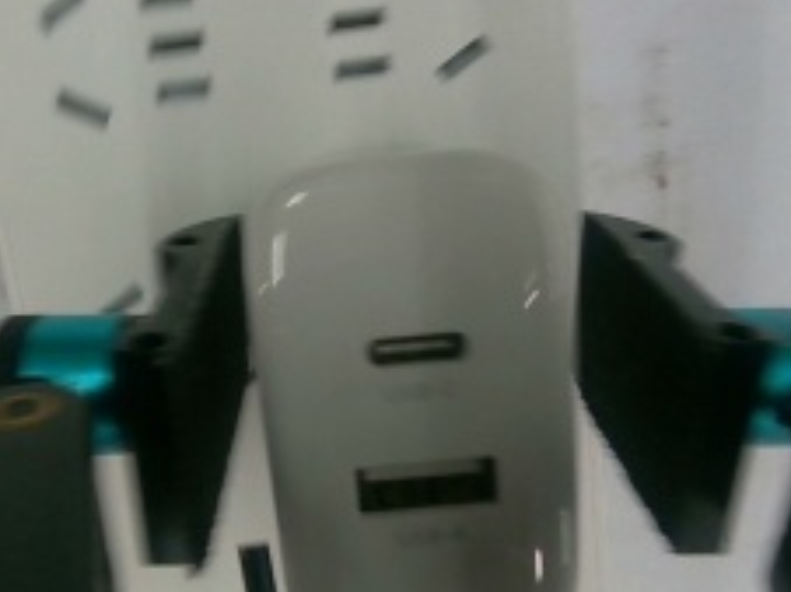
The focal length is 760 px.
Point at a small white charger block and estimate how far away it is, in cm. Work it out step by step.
Position in the image: (414, 408)
Opposite edges: (264, 419), (568, 396)
Size in pixels = √((568 − 264)² + (419 − 396)²) = 305 px
Real size ≈ 3.4 cm
Depth = focal length × real size / size in pixels = 760 × 3.4 / 305 = 8.5 cm
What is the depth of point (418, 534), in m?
0.088
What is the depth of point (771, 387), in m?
0.076
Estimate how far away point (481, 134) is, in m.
0.109
